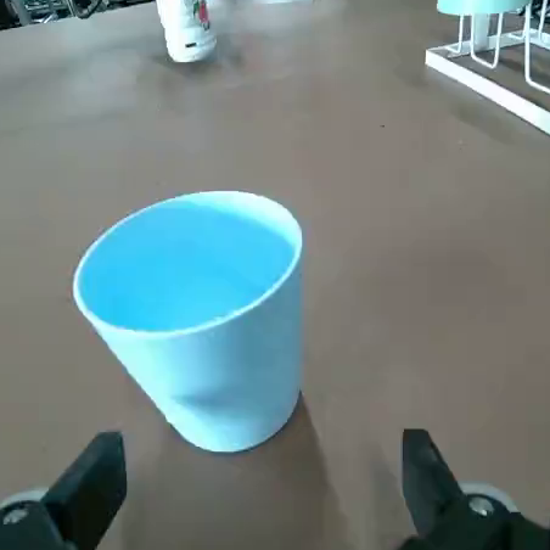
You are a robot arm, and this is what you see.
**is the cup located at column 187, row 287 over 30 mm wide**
yes

